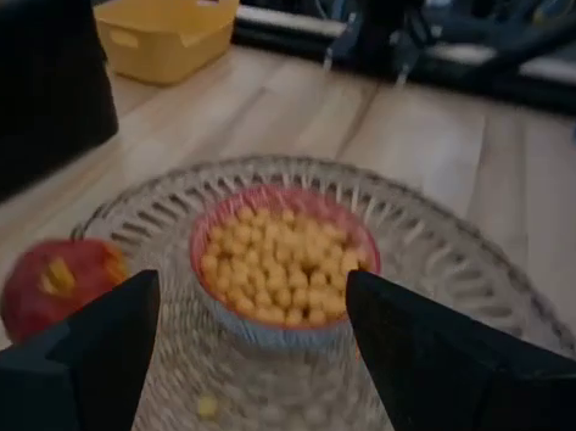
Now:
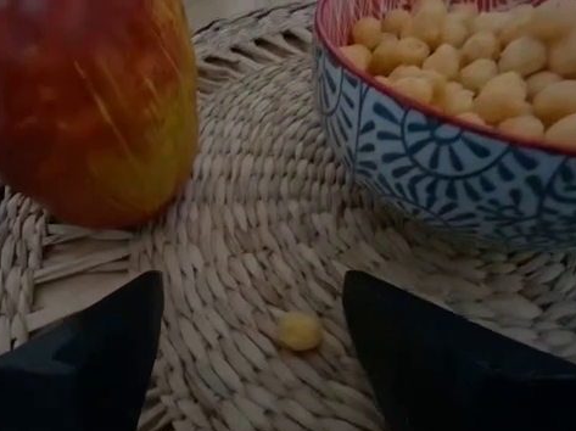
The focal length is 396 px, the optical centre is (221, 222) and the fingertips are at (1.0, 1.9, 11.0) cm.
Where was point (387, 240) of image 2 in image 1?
[244, 345]
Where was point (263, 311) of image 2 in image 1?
[188, 399]
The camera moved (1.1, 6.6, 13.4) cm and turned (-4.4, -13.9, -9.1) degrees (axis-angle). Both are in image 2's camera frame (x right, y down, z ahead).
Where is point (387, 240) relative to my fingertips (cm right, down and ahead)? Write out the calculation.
Same point in image 1: (244, 345)
Lens distortion: small
Corrected for the turn = (244, 345) rotated by (4.4, 13.9, 9.1) degrees = (324, 326)
Parallax in y = 326 - 240 = 86 px
Pixels from centre = 326 - 222 = 104 px
Depth = (focal length * move down - pixels from centre * move ahead) / parallax = (396 * 6.6 - 104 * 13.4) / 86 = (2613.6 - 1393.6) / 86 = 1220 / 86 = 14.2 cm
Right of the camera = (x - centre x) * depth / focal length = (387 - 221) * 14.2 / 396 = 6.0 cm
Down from the camera = (y - centre y) * depth / focal length = (240 - 222) * 14.2 / 396 = 0.6 cm
Offset = (right, down, depth) - fingertips = (6.0, 0.6, 14.2) - (1.0, 1.9, 11.0) = (5.0, -1.3, 3.2) cm
Would closing now pinch that exact spot? no
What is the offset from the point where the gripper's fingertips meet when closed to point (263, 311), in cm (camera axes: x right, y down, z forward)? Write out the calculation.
Same point in image 1: (188, 399)
Lens distortion: small
Corrected for the turn = (188, 399) rotated by (4.4, 13.9, 9.1) degrees = (259, 364)
Parallax in y = 364 - 311 = 53 px
Pixels from centre = 364 - 222 = 142 px
Depth = (focal length * move down - pixels from centre * move ahead) / parallax = (396 * 6.6 - 142 * 13.4) / 53 = (2613.6 - 1902.8) / 53 = 710.8 / 53 = 13.4 cm
Right of the camera = (x - centre x) * depth / focal length = (263 - 221) * 13.4 / 396 = 1.4 cm
Down from the camera = (y - centre y) * depth / focal length = (311 - 222) * 13.4 / 396 = 3.0 cm
Offset = (right, down, depth) - fingertips = (1.4, 3.0, 13.4) - (1.0, 1.9, 11.0) = (0.4, 1.1, 2.4) cm
Would closing now pinch that exact spot? no
